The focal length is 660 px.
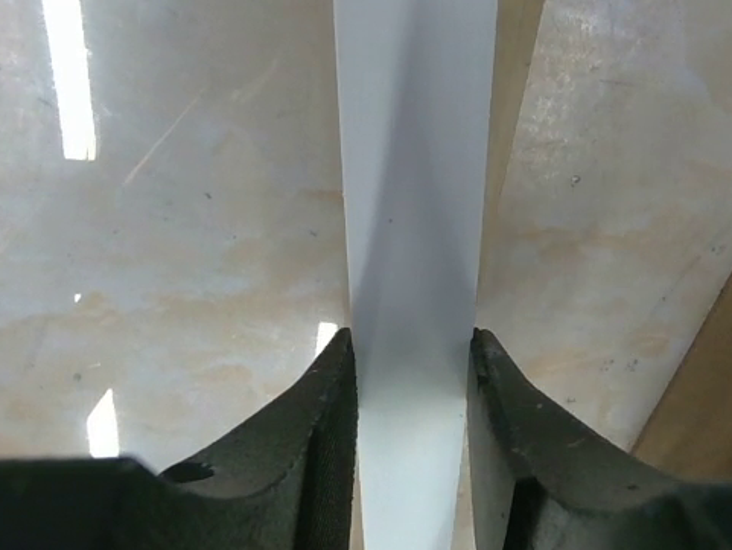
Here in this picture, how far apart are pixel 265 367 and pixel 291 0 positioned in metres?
0.09

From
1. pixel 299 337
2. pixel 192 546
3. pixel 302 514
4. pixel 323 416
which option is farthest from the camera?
pixel 299 337

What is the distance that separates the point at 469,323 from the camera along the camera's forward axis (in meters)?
0.14

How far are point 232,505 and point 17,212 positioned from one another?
0.386ft

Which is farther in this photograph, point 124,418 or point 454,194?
point 124,418

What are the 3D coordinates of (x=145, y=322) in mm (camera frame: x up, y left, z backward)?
(-11, 51, -159)

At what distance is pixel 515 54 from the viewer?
12.0 cm

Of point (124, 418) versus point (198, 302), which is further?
point (124, 418)

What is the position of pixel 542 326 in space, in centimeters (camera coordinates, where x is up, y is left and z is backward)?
(-1.3, -4.4, -16.2)

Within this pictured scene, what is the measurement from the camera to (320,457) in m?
0.08

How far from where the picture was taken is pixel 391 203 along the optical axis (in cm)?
12.5

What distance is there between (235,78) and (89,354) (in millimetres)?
81

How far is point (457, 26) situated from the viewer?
0.356ft

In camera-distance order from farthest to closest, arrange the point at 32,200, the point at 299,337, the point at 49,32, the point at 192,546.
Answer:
the point at 299,337 → the point at 32,200 → the point at 49,32 → the point at 192,546

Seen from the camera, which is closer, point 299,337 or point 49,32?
point 49,32

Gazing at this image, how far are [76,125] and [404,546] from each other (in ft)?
0.46

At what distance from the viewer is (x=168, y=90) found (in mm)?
125

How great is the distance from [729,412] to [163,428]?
158mm

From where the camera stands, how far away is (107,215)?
0.463ft

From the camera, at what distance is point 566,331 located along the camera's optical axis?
0.16 meters

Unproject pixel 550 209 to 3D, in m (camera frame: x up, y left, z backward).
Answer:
(0.014, -0.041, -0.141)

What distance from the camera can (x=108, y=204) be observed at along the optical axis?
0.457 feet
